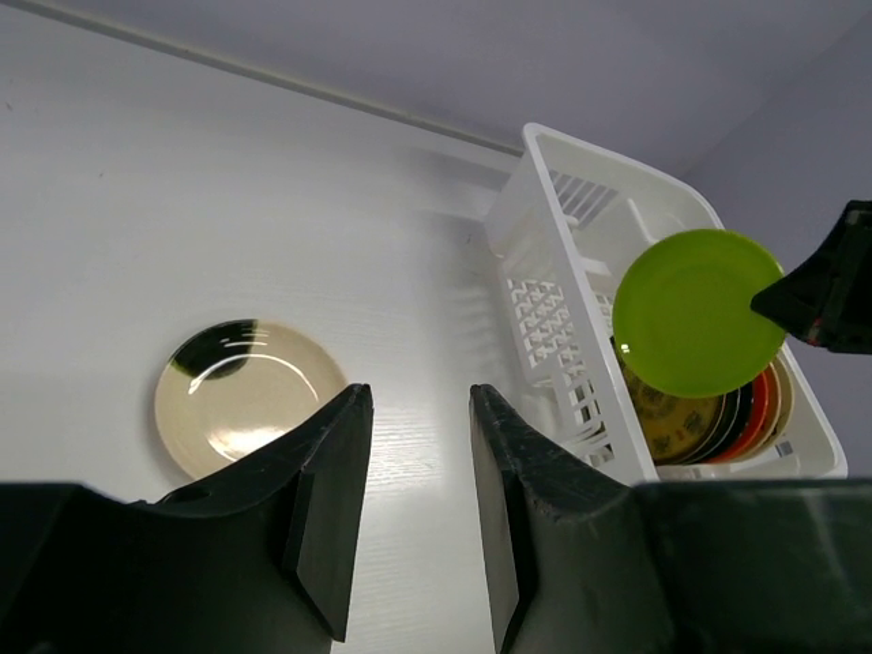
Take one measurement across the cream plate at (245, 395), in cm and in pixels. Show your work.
Real size ≈ 14.3 cm
Opposite edges: (157, 431), (312, 342)
Size in the image = √((312 - 157)² + (431 - 342)²) = 179 px
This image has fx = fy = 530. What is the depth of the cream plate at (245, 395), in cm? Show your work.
Depth = focal length · real size / size in the image = 530 · 14.3 / 179 = 42.3 cm
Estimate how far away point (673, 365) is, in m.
0.485
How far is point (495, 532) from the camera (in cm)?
9.5
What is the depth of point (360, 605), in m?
0.386
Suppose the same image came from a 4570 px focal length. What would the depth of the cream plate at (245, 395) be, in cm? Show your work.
Depth = focal length · real size / size in the image = 4570 · 14.3 / 179 = 365.1 cm
